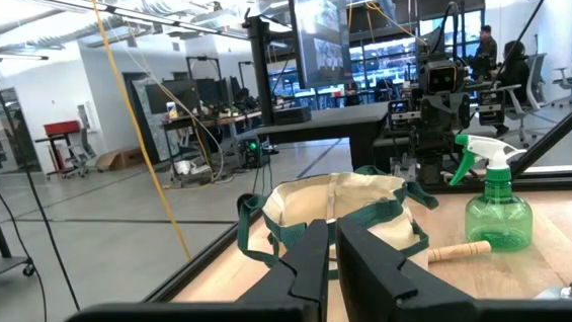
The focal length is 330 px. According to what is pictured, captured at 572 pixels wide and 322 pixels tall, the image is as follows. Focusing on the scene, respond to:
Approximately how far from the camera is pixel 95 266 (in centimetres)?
257.6

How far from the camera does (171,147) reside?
535.7 centimetres

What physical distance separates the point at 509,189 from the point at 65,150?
23.414ft

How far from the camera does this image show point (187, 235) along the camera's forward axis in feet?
9.67

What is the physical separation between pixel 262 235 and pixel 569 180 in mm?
605

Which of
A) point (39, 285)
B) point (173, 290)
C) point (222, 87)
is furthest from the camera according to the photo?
point (222, 87)

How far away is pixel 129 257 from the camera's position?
2645mm

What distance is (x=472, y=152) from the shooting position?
1.510 feet

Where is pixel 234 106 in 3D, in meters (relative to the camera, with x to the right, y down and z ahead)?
(-0.815, -0.856, 5.275)

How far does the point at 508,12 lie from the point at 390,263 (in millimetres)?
5914

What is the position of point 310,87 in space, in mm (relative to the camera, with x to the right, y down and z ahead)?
(79, -234, 1058)

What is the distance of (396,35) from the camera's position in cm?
502.2

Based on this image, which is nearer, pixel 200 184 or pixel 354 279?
pixel 354 279

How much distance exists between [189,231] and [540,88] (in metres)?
4.96

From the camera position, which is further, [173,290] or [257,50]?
[257,50]

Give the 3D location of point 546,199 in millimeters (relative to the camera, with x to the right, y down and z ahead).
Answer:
(477, 71, 576)

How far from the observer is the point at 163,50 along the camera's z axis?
5597 mm

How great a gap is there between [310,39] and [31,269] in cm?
288.1

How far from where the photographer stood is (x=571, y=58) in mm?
4461

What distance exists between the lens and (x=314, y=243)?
8.4cm

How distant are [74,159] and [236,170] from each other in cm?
321.6

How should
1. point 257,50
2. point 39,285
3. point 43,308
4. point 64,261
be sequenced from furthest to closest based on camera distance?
1. point 64,261
2. point 39,285
3. point 43,308
4. point 257,50

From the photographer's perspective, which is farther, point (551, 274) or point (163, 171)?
point (163, 171)
